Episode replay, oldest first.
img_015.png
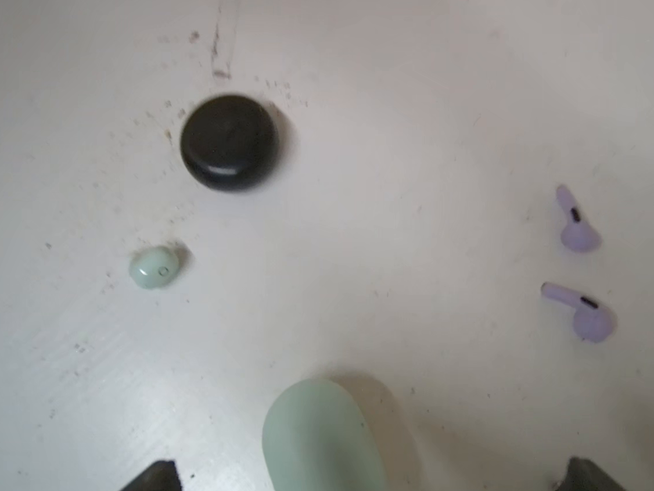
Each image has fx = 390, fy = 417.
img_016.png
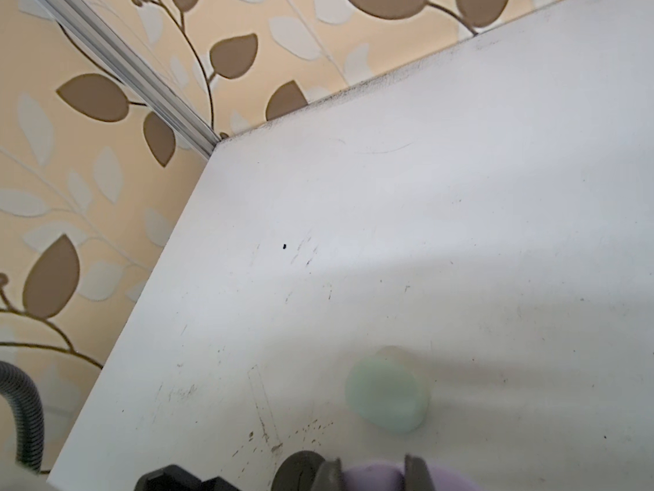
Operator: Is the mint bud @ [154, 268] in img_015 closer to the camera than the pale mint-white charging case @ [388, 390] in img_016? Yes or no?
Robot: Yes
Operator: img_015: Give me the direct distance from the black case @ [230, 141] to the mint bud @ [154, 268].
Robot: Around 6.8 centimeters
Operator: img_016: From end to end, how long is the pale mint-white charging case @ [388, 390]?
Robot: Around 6.0 centimeters
